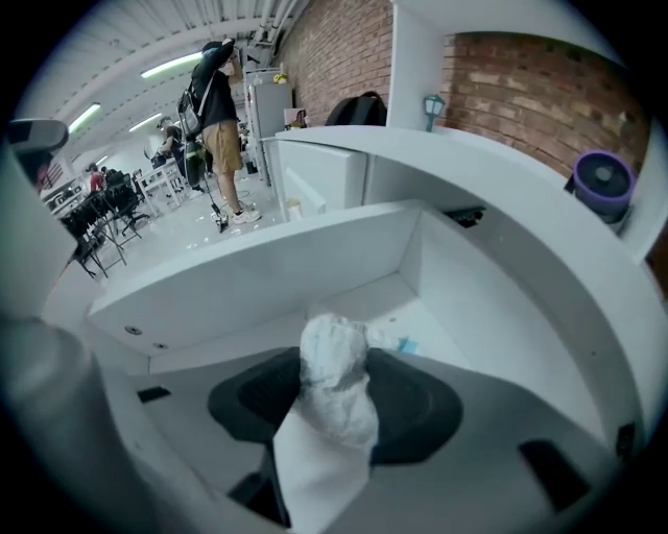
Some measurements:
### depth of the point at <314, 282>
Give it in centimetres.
11.8 centimeters.

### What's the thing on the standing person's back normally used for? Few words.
Carrying personal belongings

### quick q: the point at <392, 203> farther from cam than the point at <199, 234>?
No.

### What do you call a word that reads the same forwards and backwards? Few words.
A palindrome

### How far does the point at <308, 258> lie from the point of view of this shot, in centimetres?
9.9 centimeters.

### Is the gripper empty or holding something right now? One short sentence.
It's holding something white and crumpled.

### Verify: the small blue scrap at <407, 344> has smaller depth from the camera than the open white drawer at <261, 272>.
No.

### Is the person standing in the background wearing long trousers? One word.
No

